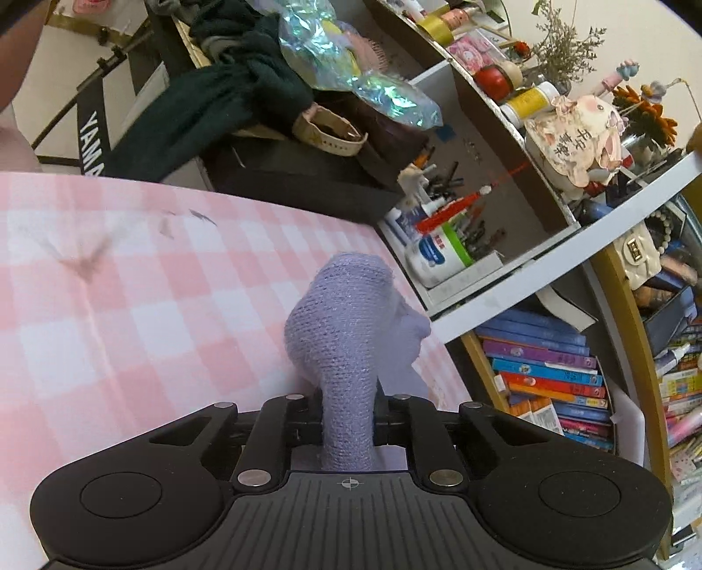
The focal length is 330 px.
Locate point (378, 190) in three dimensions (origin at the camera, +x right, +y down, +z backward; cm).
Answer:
(3.7, -15.4, -43.0)

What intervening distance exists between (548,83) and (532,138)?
16.3 centimetres

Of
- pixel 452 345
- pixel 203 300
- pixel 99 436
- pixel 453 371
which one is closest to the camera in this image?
pixel 99 436

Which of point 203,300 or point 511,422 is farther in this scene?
point 203,300

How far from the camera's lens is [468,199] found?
487 mm

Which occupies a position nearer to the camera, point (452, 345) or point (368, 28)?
point (452, 345)

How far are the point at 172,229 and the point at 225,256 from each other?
1.53 inches

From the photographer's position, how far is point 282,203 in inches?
12.39

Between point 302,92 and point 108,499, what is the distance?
0.33 meters

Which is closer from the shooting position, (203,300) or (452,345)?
(203,300)

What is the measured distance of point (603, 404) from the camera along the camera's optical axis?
1.598 ft

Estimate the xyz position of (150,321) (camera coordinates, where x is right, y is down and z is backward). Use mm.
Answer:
(-87, 8, -123)

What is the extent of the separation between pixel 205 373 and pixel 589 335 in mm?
693

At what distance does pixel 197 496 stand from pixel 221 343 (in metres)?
0.11

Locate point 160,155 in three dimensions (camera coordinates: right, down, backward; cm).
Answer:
(-17.4, -13.4, -23.9)

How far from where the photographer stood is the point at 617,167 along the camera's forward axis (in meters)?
0.35

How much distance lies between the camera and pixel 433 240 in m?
0.56

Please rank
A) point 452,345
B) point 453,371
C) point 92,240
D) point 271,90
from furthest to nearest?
point 452,345 → point 453,371 → point 271,90 → point 92,240

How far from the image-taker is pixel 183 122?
0.23 m

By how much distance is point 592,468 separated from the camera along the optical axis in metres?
0.05

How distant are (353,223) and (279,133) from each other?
0.16m

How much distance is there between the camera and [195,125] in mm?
235

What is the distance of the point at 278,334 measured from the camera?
0.19m
